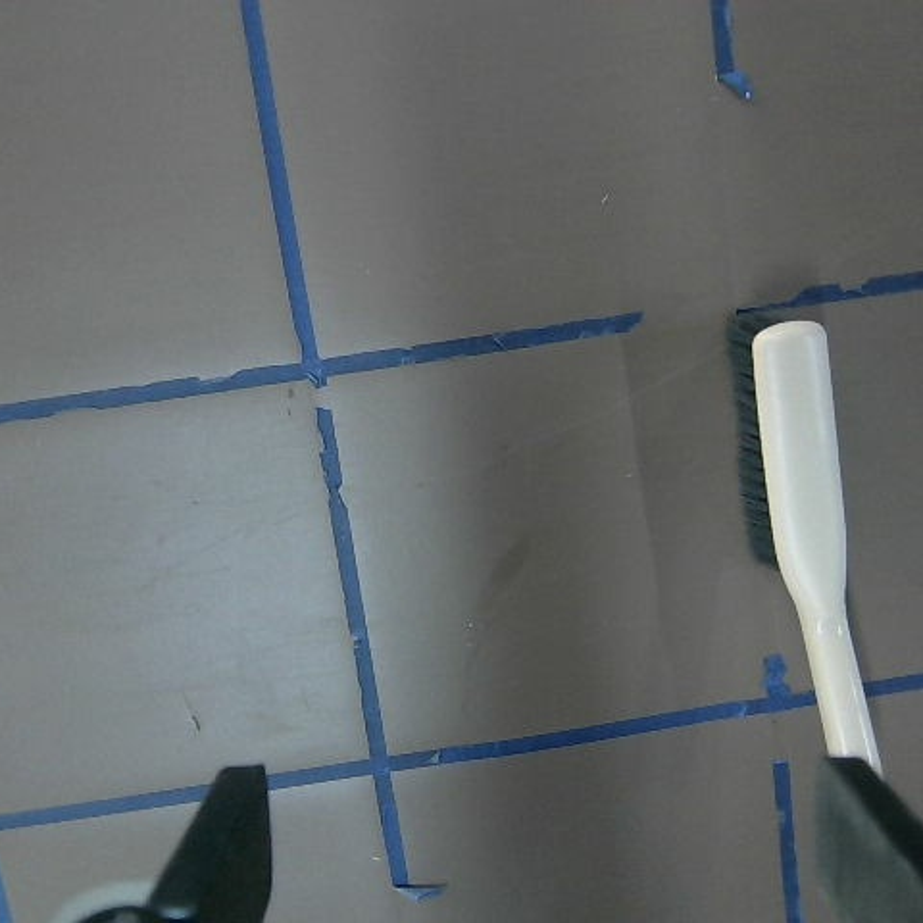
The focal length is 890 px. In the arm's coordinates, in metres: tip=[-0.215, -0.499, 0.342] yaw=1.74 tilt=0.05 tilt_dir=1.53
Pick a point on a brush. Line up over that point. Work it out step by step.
Brush: at (789, 441)
Where the gripper would land: (463, 491)
Gap right in the picture ≈ 0.167 m
Gap up in the picture ≈ 0.028 m
Picture right, in the arm's axes = (cos(yaw), sin(yaw)) = (cos(1.74), sin(1.74)) = (-0.168, 0.986)
Picture up, in the arm's axes = (-sin(yaw), cos(yaw)) = (-0.986, -0.168)
Move = gap right · picture right + gap up · picture up = 0.167 · (-0.168, 0.986) + 0.028 · (-0.986, -0.168) = (-0.056, 0.160) m
New position = tip + move = (-0.215, -0.499) + (-0.056, 0.160) = (-0.271, -0.339) m
Length of the move = √((-0.056)² + 0.160²) = 0.170 m
Lined up to begin with (within 0.02 m)? 0.170 ≥ 0.02, so no
